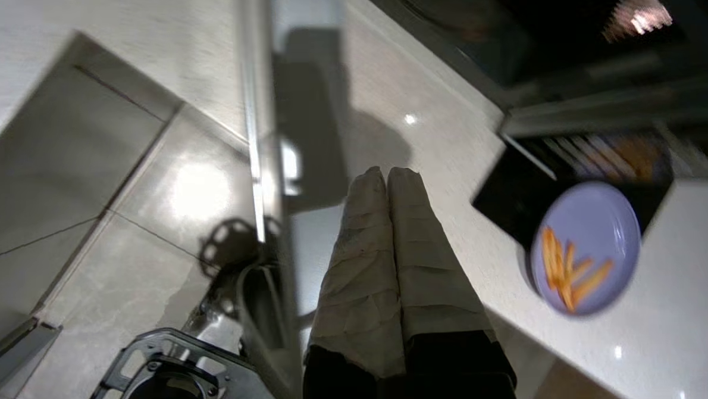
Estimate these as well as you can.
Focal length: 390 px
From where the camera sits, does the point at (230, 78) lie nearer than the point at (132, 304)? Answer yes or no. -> Yes.
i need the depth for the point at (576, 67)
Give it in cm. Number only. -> 37
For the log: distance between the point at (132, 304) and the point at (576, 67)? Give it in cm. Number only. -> 123
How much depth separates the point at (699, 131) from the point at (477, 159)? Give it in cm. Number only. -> 21
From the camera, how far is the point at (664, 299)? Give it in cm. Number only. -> 67
